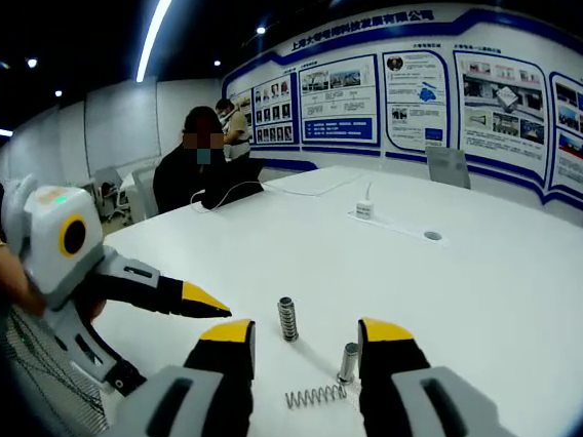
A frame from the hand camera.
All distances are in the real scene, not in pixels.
Can you measure the spot at pixel (379, 84) to the spot at pixel (315, 93)? 3.0 ft
Which is nearer to the camera, would you say: the spot at pixel (245, 246) or the spot at pixel (319, 83)? the spot at pixel (245, 246)
which one closer to camera, the spot at pixel (359, 51) or the spot at pixel (315, 93)? the spot at pixel (359, 51)
I need to know if the spot at pixel (379, 84) is closer than 11 ft to the camera. yes
Which object, the spot at pixel (227, 242) or the spot at pixel (326, 89), has more distance to the camera? the spot at pixel (326, 89)
